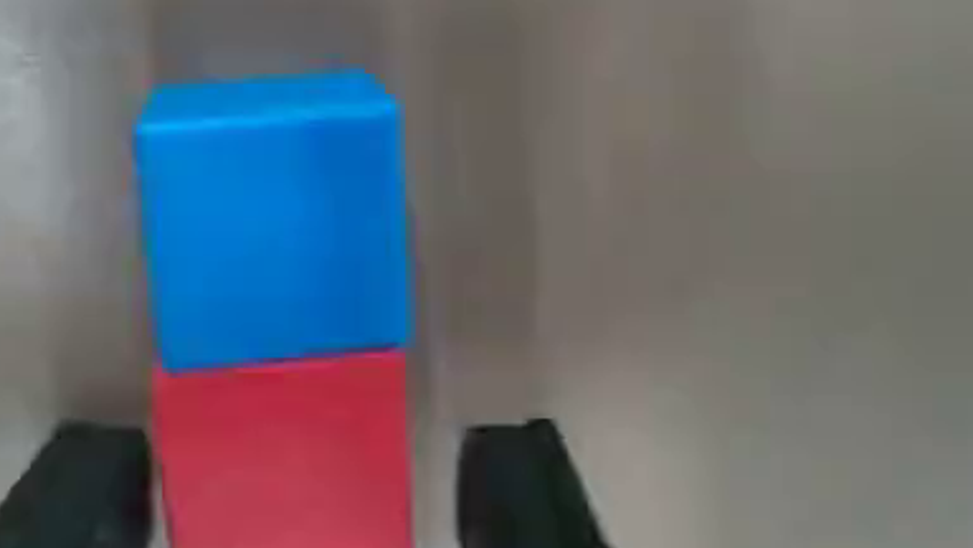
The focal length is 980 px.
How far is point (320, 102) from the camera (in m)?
0.133
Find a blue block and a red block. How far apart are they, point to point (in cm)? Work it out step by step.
Blue block: pixel (272, 214), depth ≈ 12.8 cm
Red block: pixel (287, 473), depth ≈ 13.7 cm
Gap across the image ≈ 3.7 cm
Depth gap = 13.7 - 12.8 = 0.9 cm
Total distance = √(gap across the image² + depth gap²) = √(3.7² + 0.9²) = 3.8 cm
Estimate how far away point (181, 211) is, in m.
0.127
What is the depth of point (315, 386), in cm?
13.5
